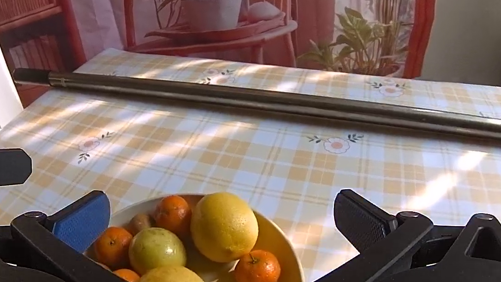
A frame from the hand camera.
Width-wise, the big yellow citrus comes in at 5.7 cm.
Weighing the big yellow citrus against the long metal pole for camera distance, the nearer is the big yellow citrus.
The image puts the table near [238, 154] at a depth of 40.7 cm.
